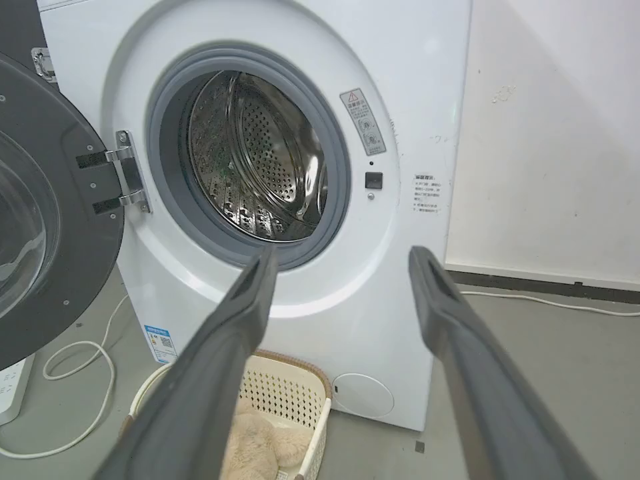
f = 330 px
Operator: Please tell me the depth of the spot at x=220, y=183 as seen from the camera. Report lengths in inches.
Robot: 27.0 in or so.
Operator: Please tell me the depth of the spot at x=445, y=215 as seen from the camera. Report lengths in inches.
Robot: 15.3 in or so.
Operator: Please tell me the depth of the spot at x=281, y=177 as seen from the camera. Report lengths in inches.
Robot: 34.2 in or so.
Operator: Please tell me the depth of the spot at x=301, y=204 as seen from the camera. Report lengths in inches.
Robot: 35.2 in or so.
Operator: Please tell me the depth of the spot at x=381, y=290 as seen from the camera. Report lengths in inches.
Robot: 18.4 in or so.
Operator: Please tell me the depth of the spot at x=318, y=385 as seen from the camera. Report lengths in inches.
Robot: 22.2 in or so.
